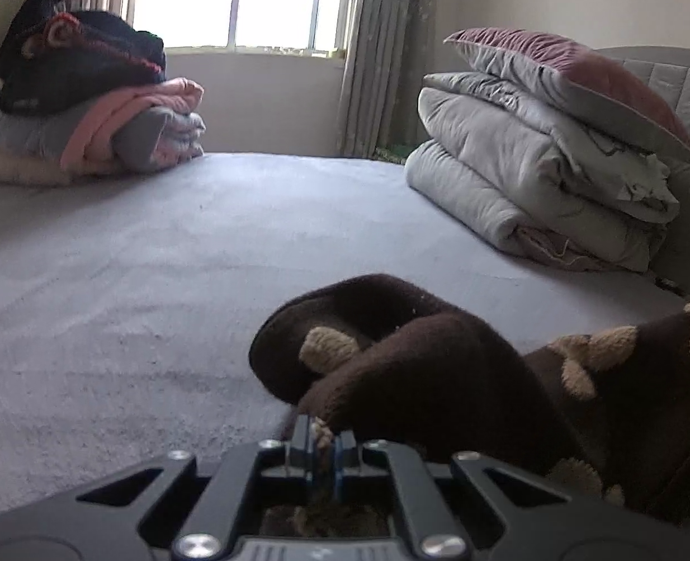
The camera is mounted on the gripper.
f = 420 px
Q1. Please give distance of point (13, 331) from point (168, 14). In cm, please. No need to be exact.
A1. Straight line: 250 centimeters.

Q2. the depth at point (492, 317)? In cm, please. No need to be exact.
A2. Point (492, 317) sits about 50 centimeters away.

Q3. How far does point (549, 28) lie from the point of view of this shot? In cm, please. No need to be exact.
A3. Its depth is about 141 centimeters.

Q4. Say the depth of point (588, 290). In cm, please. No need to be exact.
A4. I'd say 65 centimeters.

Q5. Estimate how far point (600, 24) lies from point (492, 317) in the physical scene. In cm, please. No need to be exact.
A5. Roughly 141 centimeters in a straight line.

